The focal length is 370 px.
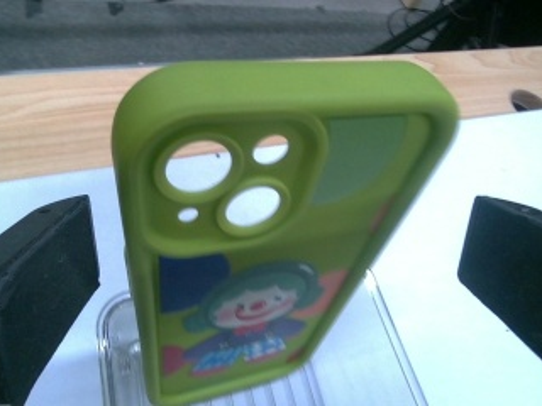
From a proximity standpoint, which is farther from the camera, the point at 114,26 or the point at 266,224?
the point at 114,26

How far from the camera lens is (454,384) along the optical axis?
21.6 centimetres

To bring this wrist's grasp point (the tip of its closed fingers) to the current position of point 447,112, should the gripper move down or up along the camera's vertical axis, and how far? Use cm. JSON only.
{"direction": "up", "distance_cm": 2.2}

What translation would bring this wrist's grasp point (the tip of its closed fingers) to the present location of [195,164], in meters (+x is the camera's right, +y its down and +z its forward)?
(-0.050, -0.027, 0.127)

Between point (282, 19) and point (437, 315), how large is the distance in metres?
1.344

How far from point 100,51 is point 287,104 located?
1144 millimetres

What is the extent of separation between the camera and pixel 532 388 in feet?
0.752

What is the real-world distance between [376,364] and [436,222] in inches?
4.44

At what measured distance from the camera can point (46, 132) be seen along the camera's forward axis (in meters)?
0.223

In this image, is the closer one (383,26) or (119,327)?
(119,327)

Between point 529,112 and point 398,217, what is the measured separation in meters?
0.341

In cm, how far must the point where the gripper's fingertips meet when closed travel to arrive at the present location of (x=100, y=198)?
13.4

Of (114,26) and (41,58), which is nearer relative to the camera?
(41,58)

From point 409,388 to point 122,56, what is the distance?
3.615 feet

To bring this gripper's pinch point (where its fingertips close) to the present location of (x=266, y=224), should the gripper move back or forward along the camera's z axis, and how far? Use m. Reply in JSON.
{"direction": "back", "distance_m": 0.022}

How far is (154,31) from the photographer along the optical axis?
1.130 meters

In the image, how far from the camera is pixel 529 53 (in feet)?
1.506

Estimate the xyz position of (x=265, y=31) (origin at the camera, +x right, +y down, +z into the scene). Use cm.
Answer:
(-2.3, -60.6, 129.5)

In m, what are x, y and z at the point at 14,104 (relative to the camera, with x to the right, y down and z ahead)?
(-0.168, -0.065, 0.226)

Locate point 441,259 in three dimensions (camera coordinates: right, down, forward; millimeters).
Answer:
(113, 38, 255)

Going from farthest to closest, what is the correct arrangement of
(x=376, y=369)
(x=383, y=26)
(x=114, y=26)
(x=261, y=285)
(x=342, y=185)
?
1. (x=383, y=26)
2. (x=114, y=26)
3. (x=376, y=369)
4. (x=261, y=285)
5. (x=342, y=185)

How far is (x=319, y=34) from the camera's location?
1.369m

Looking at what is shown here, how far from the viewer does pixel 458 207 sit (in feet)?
0.923

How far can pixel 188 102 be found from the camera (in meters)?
0.060

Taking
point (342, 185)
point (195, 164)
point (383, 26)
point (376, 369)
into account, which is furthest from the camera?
point (383, 26)

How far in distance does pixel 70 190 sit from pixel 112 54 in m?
0.985

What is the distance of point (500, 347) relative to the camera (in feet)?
0.773
